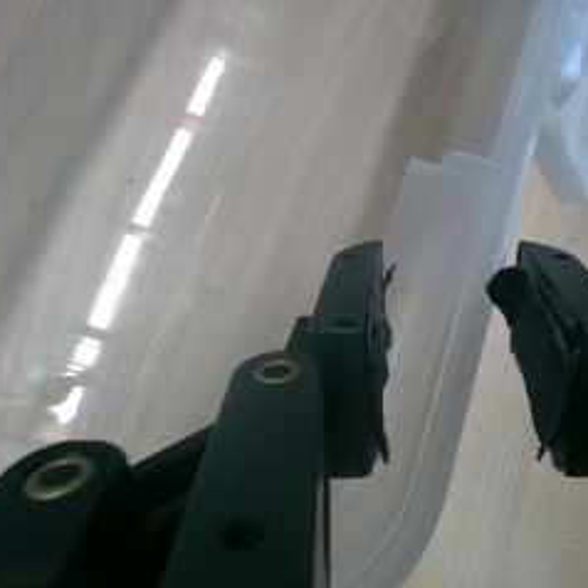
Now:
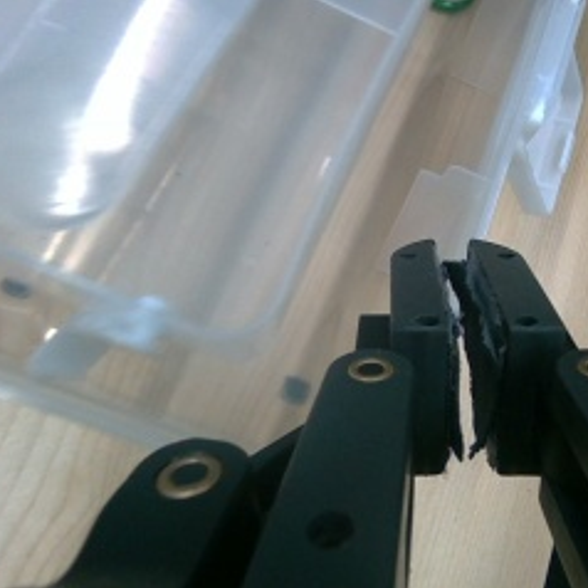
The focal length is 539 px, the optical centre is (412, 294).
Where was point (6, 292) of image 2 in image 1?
out of view
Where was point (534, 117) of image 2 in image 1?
[568, 72]
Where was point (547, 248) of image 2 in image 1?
[586, 236]
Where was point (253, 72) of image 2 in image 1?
[217, 47]
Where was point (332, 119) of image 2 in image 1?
[315, 97]
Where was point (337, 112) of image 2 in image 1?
[321, 88]
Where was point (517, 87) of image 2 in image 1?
[542, 33]
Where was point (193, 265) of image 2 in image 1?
[156, 289]
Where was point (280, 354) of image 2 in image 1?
hidden
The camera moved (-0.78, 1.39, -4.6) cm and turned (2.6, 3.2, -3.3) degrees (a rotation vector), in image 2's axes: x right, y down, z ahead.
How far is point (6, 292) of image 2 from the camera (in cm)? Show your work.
Match in image 1: out of view, so can't triangulate
Depth ≈ 21.4 cm
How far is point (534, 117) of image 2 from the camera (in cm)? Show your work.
Match in image 1: (568, 72)
Lens distortion: small
Without the rotation = (568, 72) rotated by (-2.6, -3.2, 3.3) degrees = (545, 111)
Shift in x = 545 - 534 = 11 px
Pixels from centre = 545 - 412 = 133 px
Depth = (focal length × move right - pixels from centre × move ahead) / shift = (539 × (-0.78) - 133 × (-4.6)) / 11 = (-420.42 - (-611.8)) / 11 = 191.38 / 11 = 17.4 cm
